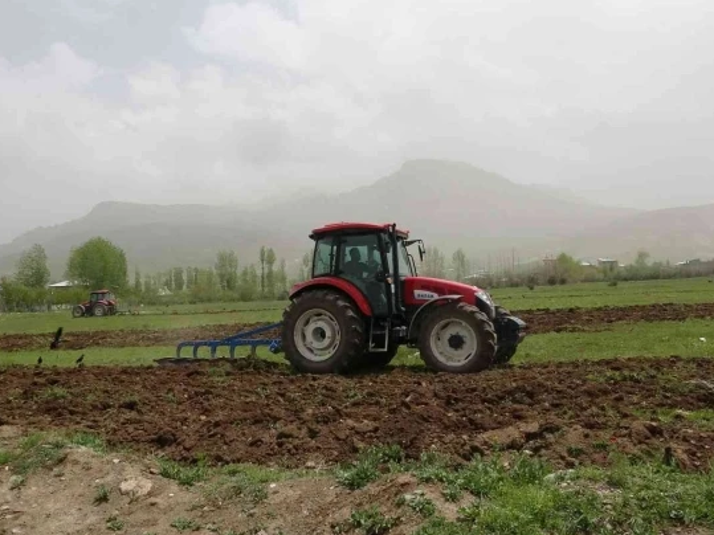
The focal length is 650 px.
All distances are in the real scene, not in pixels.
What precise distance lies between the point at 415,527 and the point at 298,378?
23.8 ft

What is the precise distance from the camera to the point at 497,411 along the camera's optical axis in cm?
824

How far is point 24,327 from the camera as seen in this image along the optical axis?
132 feet

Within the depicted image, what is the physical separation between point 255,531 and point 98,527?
1557 millimetres

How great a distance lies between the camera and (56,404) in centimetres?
1000

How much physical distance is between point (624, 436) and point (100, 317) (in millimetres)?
47770

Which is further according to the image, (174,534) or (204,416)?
(204,416)

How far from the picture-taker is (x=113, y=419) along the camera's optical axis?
8862mm

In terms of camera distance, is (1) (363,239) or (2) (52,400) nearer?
(2) (52,400)

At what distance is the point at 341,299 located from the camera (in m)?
12.4

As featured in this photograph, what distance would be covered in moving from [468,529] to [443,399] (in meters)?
4.46

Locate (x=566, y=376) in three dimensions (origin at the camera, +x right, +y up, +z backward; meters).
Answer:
(3.39, -1.78, -10.70)

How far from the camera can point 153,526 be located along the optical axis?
5.50 meters

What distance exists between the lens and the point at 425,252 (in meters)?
13.3

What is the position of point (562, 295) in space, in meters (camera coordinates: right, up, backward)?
(14.88, -2.08, -47.81)

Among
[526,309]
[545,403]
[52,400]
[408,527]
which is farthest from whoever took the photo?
[526,309]

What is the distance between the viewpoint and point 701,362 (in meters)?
12.0

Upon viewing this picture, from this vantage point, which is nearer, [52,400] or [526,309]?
[52,400]

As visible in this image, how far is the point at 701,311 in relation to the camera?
24.6 metres

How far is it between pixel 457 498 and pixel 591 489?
39.7 inches

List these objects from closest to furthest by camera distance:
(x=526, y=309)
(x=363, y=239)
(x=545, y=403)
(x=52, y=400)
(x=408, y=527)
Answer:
(x=408, y=527), (x=545, y=403), (x=52, y=400), (x=363, y=239), (x=526, y=309)

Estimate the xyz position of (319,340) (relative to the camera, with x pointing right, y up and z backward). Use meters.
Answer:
(-0.74, -1.46, -12.81)

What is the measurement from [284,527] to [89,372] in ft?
32.8
